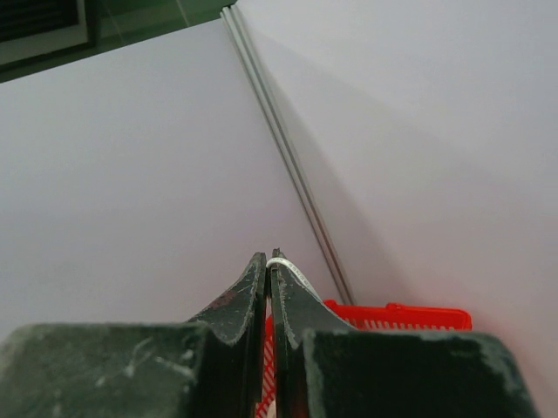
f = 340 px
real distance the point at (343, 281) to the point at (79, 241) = 26.5 inches
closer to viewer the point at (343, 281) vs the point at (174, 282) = the point at (174, 282)
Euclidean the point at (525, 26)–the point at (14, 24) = 140.3 inches
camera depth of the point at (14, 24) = 106.1 inches
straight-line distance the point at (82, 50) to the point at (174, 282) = 126.4 inches
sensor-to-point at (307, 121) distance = 30.3 inches
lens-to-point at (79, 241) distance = 27.2 inches
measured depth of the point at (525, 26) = 14.4 inches
